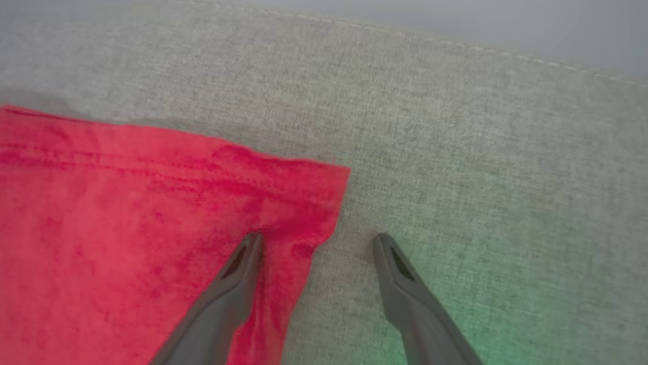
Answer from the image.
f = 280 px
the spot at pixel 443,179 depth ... 120 millimetres.
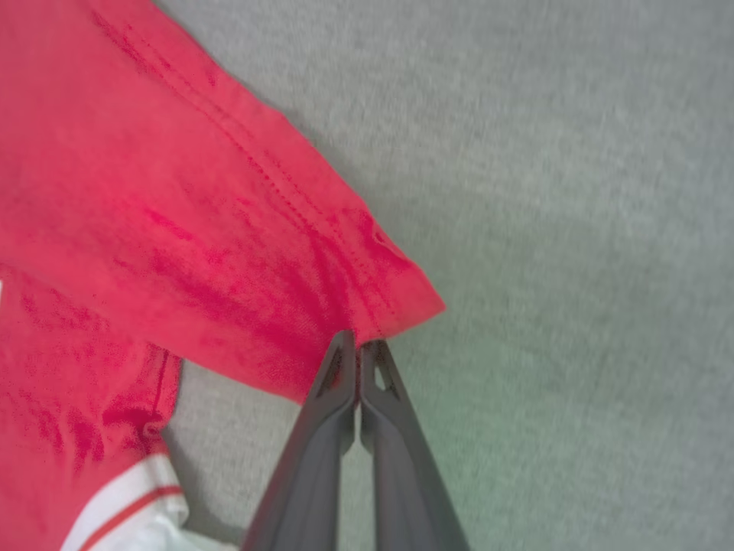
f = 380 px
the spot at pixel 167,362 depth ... 139 millimetres.
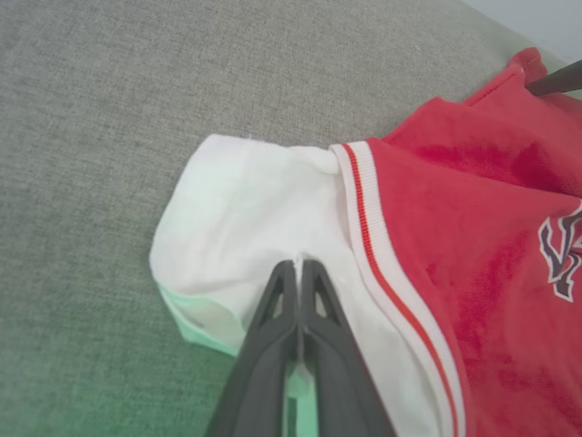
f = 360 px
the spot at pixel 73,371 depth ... 94 millimetres.
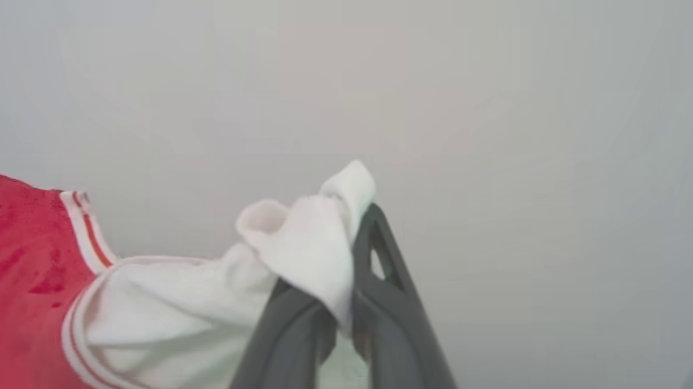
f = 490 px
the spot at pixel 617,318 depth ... 551 millimetres.
